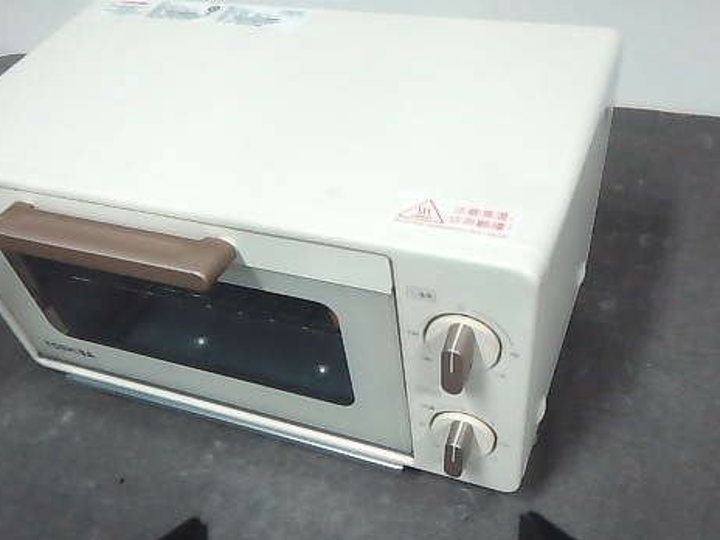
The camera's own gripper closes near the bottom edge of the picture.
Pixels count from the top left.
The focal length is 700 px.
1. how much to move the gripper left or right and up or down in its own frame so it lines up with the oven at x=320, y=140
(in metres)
Left 0.021 m and up 0.053 m.
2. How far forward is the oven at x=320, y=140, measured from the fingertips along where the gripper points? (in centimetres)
About 26.1 cm.
